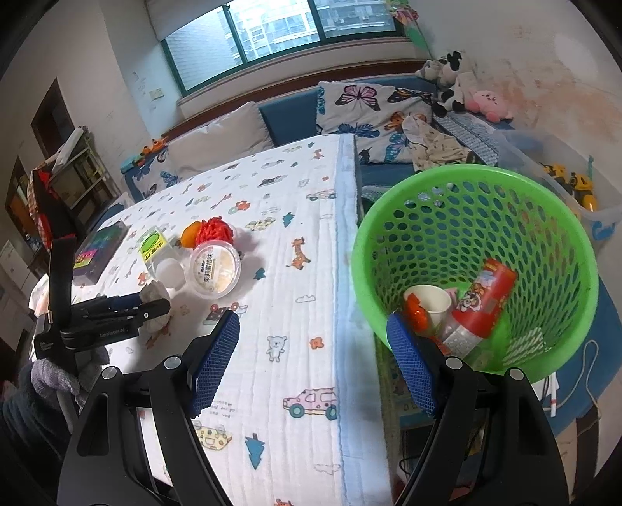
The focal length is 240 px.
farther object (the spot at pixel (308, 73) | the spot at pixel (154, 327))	the spot at pixel (308, 73)
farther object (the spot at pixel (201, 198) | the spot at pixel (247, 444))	the spot at pixel (201, 198)
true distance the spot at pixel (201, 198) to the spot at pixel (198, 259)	0.300 m
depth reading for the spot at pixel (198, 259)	0.261 m
